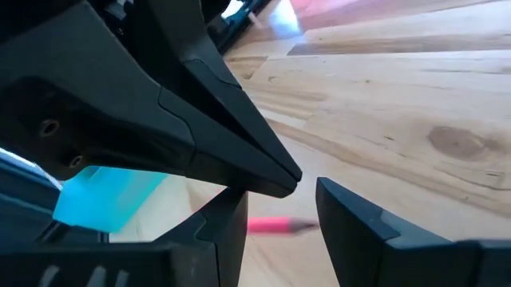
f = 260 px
How far the fingers are from the pink pencil (millimeters)? No need to be exact. Answer: 82 millimeters
